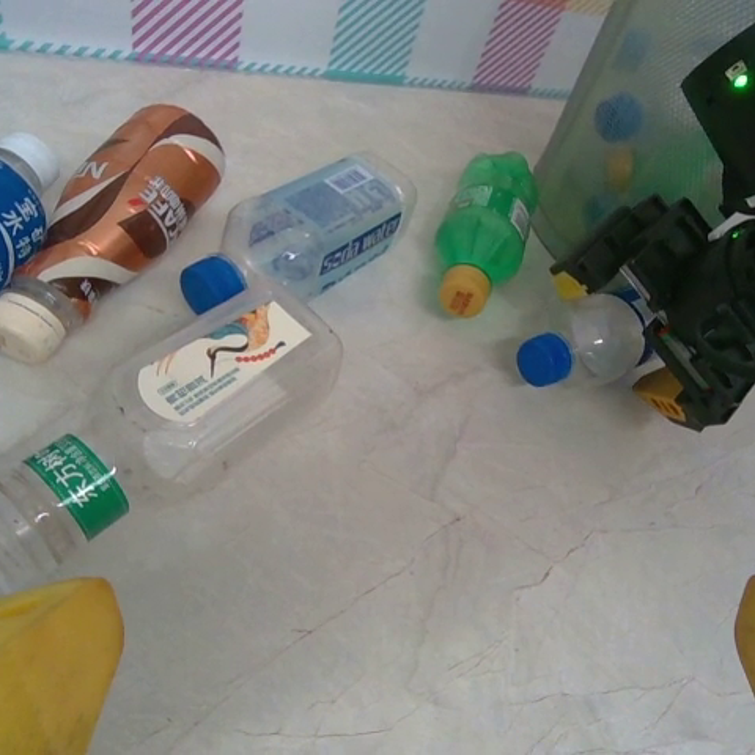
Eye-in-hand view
Find the gripper displacement, left-right and up-down in the camera view, that aligns it with the brown-labelled bottle at (x=132, y=197). (Unit: cm)
=> left 14.7 centimeters, then up 1.9 centimeters
How far is it from the fingertips to the green bottle at (x=482, y=236), in cm?
=> 32.9 centimeters
How far into the scene is the brown-labelled bottle at (x=132, y=197), counting from the camera, in cm?
=> 31.2 centimeters
I'm aiming for the yellow cap at (x=464, y=291): left or right from here?
=> right
What's the lateral misalignment of the white cap at (x=16, y=323) relative to the jaws, in cm?
=> left 18.1 centimeters
